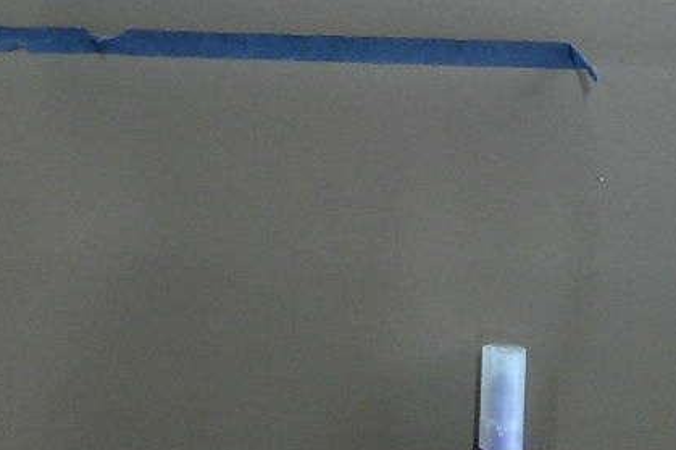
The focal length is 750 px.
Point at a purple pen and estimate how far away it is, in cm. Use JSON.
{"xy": [502, 408], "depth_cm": 26.1}
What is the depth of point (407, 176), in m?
0.277
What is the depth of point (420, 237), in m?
0.276
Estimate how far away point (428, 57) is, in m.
0.279
